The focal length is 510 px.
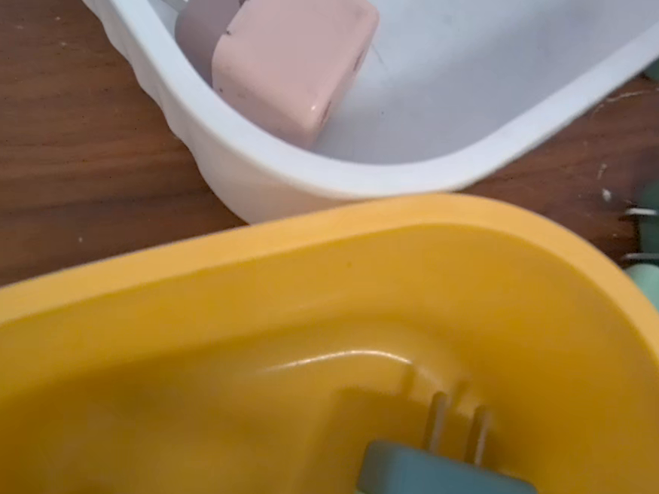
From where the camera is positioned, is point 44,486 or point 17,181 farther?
point 17,181

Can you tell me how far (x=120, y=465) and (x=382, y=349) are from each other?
8.1 cm

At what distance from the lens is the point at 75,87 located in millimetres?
161

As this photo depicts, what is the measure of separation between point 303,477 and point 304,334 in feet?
0.124

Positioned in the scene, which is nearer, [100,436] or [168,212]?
[100,436]

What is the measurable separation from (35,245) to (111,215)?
0.077 ft

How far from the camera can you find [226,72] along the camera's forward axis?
0.144 m

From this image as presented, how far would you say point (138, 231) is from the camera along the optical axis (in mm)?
151

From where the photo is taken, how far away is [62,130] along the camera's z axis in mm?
156

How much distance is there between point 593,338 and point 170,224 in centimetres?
11.5

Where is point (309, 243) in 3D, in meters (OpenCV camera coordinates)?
(-0.004, 0.000, 0.092)

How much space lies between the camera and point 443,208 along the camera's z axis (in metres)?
0.100

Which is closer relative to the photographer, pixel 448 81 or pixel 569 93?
pixel 569 93

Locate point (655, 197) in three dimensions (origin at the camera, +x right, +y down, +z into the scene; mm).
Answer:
(105, -13, 180)

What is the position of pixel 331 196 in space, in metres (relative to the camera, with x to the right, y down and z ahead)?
(0.000, -0.008, 0.101)

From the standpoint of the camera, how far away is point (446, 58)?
188 millimetres

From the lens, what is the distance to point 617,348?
104mm

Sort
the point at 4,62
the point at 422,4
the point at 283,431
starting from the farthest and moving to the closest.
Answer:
the point at 422,4
the point at 4,62
the point at 283,431

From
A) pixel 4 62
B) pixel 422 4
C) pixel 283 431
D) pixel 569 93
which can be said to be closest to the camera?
pixel 569 93

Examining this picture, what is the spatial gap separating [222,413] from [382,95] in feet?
0.359

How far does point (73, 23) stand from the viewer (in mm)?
168

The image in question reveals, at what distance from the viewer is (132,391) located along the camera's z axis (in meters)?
0.130

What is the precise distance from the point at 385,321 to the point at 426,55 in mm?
91
